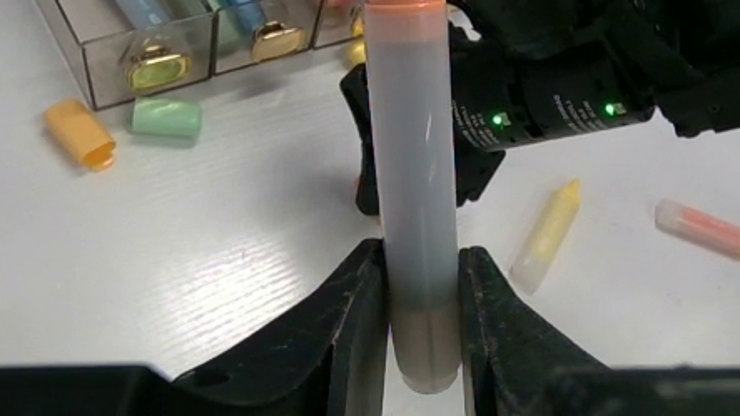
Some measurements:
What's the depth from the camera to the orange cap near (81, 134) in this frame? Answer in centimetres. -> 37.7 cm
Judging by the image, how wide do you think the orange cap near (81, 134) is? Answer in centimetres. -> 2.3 cm
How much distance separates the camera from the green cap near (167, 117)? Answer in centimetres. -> 40.2 cm
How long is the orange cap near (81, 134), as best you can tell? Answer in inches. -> 1.8 in
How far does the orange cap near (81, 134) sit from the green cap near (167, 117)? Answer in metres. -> 0.049 m
